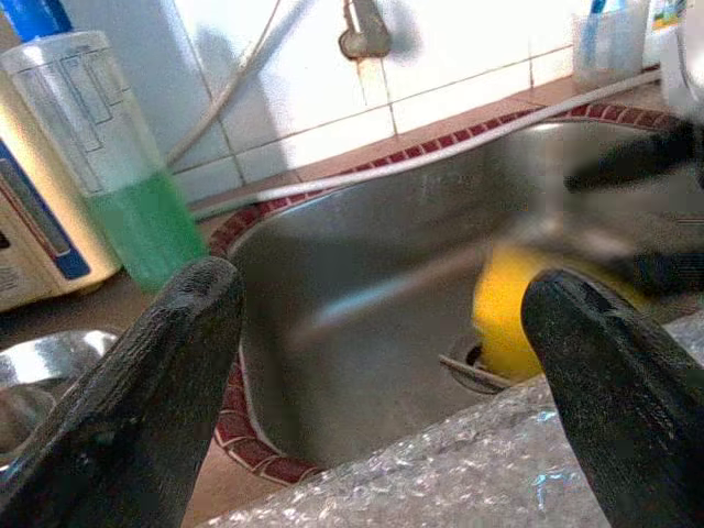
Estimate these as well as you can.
Determine whether the surface at column 336, row 276 is positioned at a distance of less than 0.2 m from the camera. Return a boolean.
False
Find the depth of the surface at column 253, row 152. Answer in meters. Roughly is fine.
~0.49 m
Which of the two, the surface at column 402, row 370 or the surface at column 363, row 111, is further from the camera?
The surface at column 363, row 111
Find out if the surface at column 501, row 161 is farther than 0.6 m from the camera
Return a boolean.
False
Is the gap between the camera and the surface at column 552, row 294 smaller than 0.2 m? Return a boolean.
True
Check whether the distance from the camera to the surface at column 461, row 397 exceeds 0.8 m. Return a boolean.
False
Give the 3D distance separating the surface at column 363, row 111 and the surface at column 552, row 294. Answer in meters. Roughly is fine.
~0.46 m
